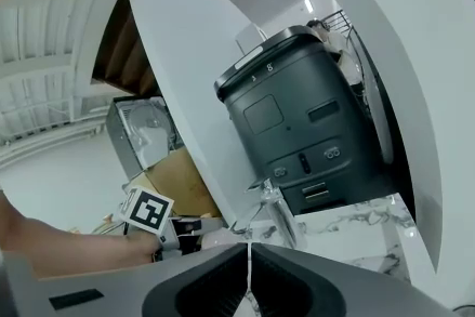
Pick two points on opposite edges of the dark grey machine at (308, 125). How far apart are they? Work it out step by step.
True size ≈ 50.8 cm
Endpoints: (249, 156), (356, 101)
Apparent size = √((356 − 249)² + (156 − 101)²) = 120 px
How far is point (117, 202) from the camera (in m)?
2.360
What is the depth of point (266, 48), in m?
0.514
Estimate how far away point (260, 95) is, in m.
0.640
